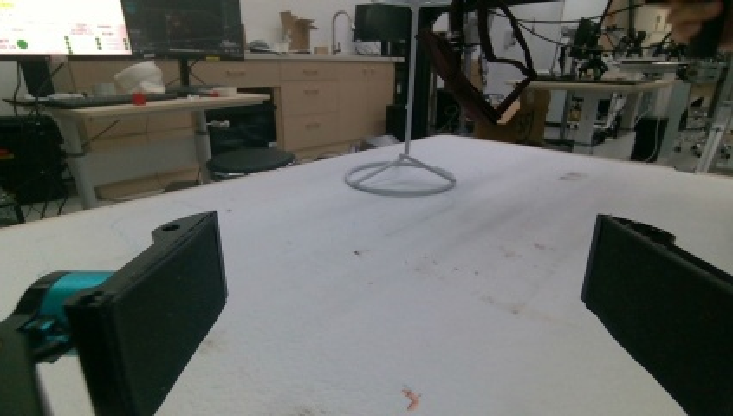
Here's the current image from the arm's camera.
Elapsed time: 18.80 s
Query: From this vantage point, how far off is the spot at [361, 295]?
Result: Roughly 23.8 centimetres
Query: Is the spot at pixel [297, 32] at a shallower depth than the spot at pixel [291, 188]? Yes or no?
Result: No
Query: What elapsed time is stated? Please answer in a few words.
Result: 18.80 s
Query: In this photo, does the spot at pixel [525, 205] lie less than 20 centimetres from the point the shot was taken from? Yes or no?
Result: No
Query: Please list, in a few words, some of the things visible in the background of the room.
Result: Monitors, a stool, drawers and a faucet
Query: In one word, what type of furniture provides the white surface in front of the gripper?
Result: Table
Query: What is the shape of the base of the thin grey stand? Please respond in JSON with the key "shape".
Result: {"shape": "circular"}
